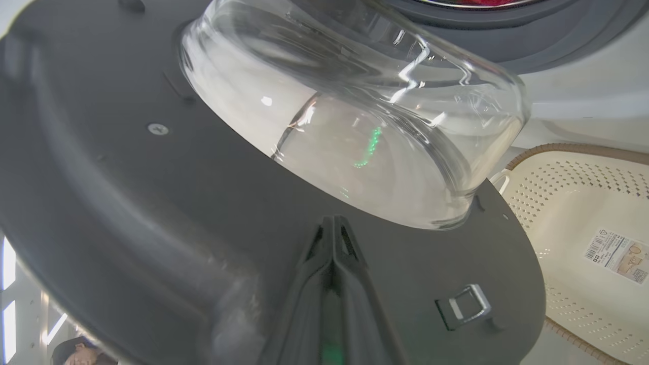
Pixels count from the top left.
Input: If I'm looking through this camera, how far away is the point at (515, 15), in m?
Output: 0.286m
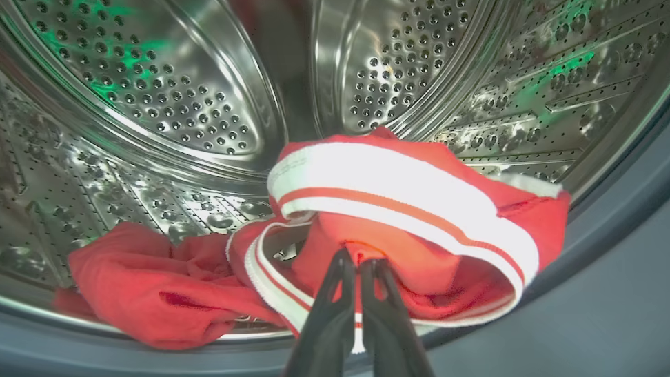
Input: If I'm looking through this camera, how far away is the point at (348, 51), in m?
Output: 0.368m
